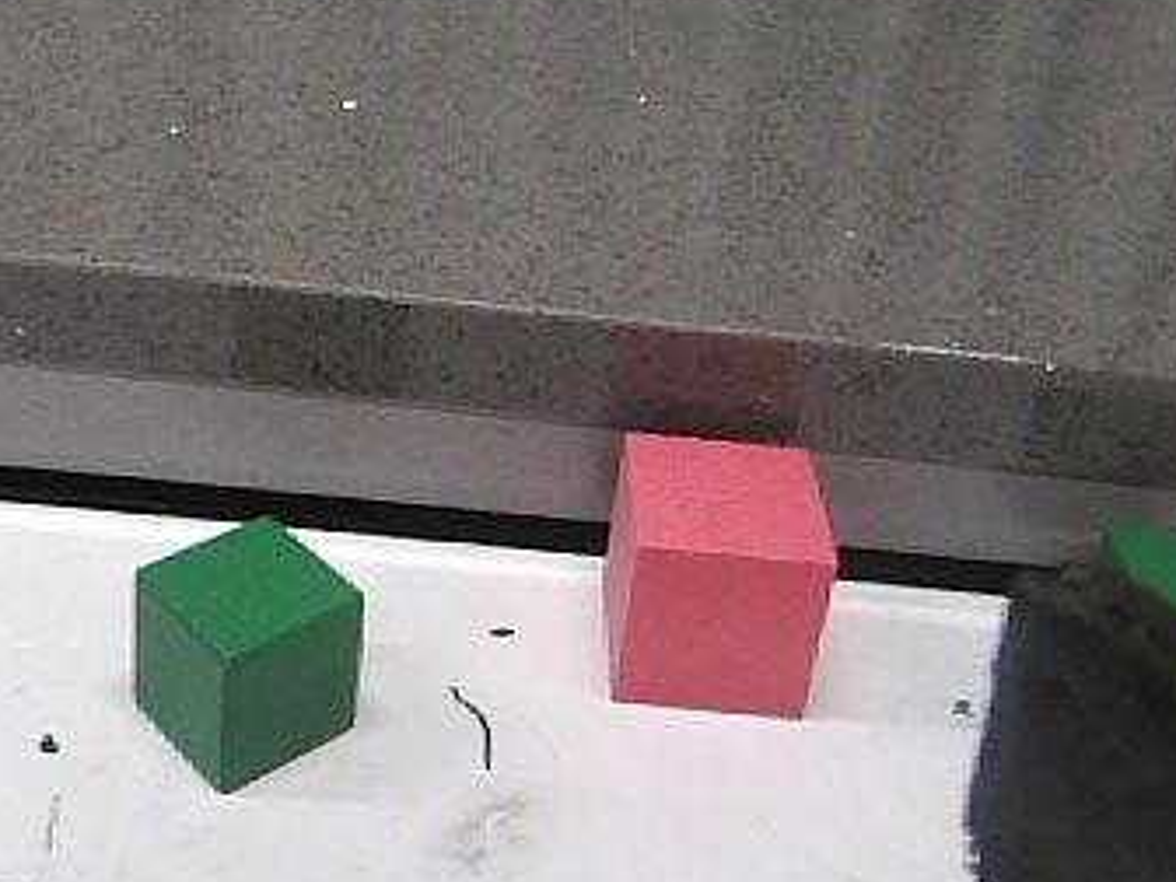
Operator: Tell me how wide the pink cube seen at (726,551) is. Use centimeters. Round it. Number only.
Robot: 7
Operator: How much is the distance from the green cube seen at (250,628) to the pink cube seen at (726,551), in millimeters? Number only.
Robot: 140
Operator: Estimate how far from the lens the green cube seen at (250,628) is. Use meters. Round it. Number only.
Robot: 0.47
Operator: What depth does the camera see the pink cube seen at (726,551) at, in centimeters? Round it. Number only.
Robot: 50
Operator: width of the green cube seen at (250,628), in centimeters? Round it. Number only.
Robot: 7
